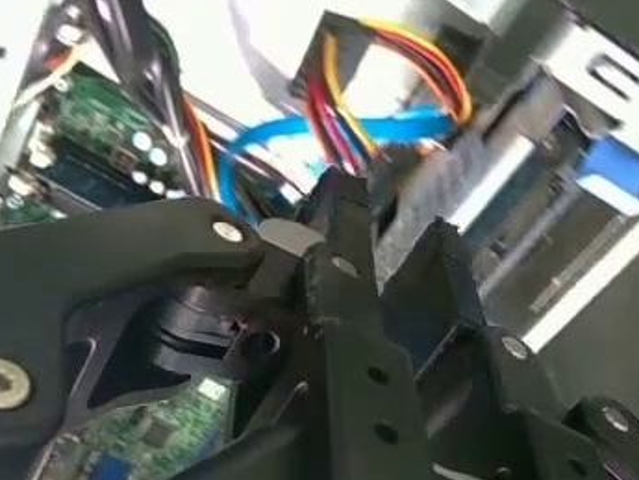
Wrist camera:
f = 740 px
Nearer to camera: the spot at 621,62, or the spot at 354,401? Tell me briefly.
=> Going with the spot at 354,401.
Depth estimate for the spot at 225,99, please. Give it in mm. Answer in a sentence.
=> I'd estimate 349 mm.
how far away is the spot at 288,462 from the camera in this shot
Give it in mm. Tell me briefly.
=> 78 mm.
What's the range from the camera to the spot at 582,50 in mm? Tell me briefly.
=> About 155 mm from the camera.
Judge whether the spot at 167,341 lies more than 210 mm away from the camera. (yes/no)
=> No
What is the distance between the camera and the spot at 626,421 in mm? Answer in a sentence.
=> I'd say 116 mm.
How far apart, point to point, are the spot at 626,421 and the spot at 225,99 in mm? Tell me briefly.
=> 269 mm or so.
